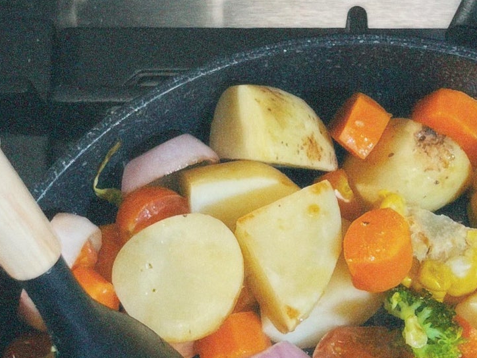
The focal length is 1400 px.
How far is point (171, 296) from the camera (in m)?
0.47
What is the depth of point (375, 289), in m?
0.48
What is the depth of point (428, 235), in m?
0.49
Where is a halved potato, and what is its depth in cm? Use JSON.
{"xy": [290, 252], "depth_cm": 47.4}
